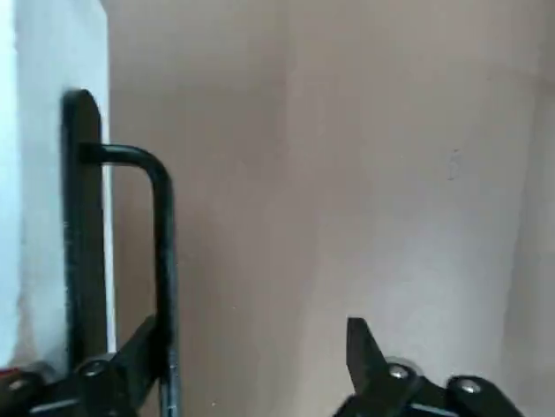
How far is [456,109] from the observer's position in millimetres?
332

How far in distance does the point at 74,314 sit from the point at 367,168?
0.854ft

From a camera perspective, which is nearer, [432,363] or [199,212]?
[199,212]

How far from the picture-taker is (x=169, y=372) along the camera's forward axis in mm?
130

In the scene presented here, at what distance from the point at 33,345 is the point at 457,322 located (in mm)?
346

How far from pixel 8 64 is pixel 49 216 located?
1.84 inches

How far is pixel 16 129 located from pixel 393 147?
290 millimetres

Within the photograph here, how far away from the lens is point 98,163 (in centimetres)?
13.5

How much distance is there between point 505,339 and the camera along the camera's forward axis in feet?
1.115

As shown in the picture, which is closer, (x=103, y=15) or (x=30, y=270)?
(x=30, y=270)

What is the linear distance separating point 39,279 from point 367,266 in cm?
26.4

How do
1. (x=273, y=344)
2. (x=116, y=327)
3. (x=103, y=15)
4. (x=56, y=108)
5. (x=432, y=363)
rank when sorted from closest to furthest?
(x=56, y=108) < (x=103, y=15) < (x=116, y=327) < (x=273, y=344) < (x=432, y=363)

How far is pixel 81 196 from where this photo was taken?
0.129 m

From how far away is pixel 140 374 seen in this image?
115 millimetres

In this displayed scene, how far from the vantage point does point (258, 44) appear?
29.8cm

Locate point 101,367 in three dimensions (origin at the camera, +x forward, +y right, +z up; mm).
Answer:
(100, -52, -47)

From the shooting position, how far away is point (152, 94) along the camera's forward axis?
0.926 ft

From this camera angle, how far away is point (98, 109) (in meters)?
0.150

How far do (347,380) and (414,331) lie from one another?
0.259 ft

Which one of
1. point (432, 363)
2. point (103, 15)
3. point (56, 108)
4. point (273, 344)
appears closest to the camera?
point (56, 108)

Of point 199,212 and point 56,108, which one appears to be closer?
point 56,108

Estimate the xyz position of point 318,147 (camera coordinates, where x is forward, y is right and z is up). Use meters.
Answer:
(0.308, 0.036, 0.055)

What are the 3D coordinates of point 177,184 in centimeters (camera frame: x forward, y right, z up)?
(28.7, -8.3, 2.0)
